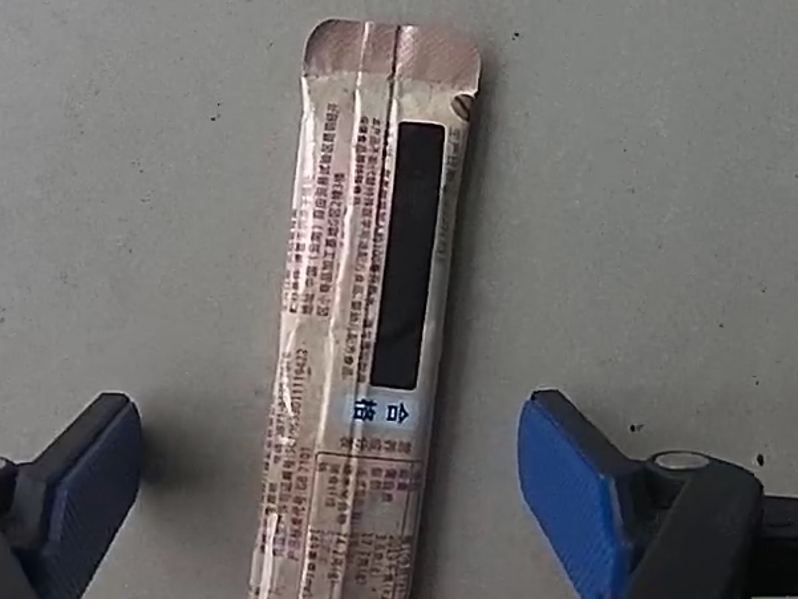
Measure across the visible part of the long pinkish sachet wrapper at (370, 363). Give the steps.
Physical size ≈ 2.4 cm
Edges: (276, 354), (439, 371)
Size in pixels = √((439 - 276)² + (371 - 354)²) = 164 px
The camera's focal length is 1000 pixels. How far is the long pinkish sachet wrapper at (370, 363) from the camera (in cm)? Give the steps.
Depth = focal length × physical size / size in pixels = 1000 × 2.4 / 164 = 14.6 cm
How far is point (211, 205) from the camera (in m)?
0.15
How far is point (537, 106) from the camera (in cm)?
15.6
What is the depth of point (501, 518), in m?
0.15
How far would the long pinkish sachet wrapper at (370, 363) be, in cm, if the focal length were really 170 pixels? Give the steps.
Depth = focal length × physical size / size in pixels = 170 × 2.4 / 164 = 2.5 cm
